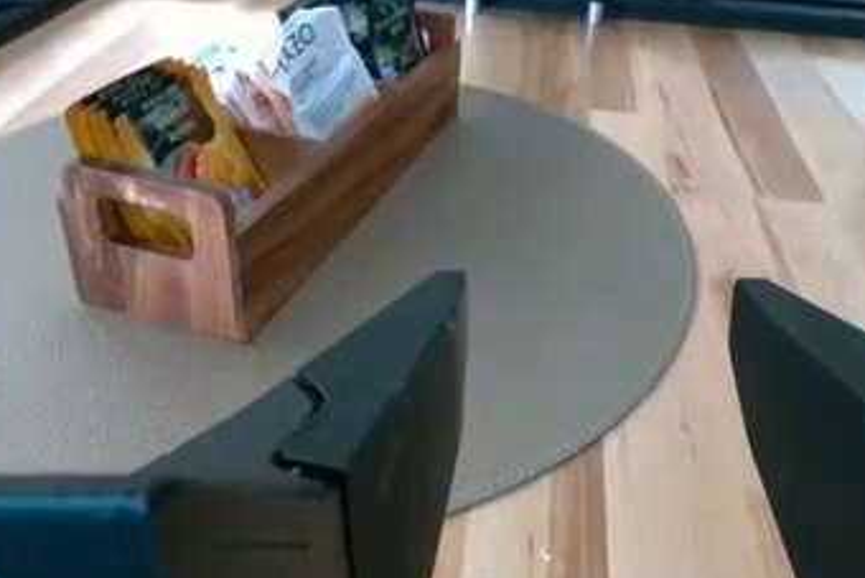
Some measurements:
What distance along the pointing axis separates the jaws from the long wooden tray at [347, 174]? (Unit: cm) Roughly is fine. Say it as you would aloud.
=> twenty-six centimetres
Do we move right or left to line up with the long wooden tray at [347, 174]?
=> left
